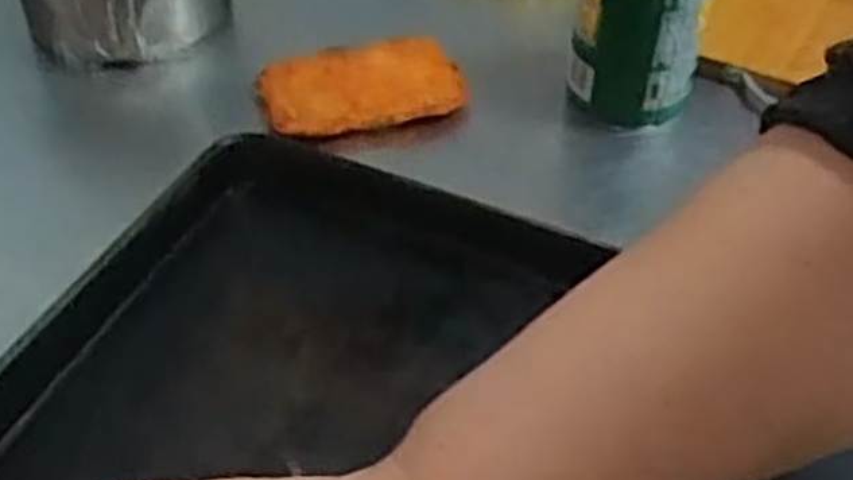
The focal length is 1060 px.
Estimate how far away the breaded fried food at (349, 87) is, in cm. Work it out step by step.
Edge pixels: (260, 107), (462, 71)
True size ≈ 12.4 cm
Size in the image = √((462 − 260)² + (107 − 71)²) = 205 px
Distance = focal length × true size ÷ size in the image = 1060 × 12.4 ÷ 205 = 64.1 cm
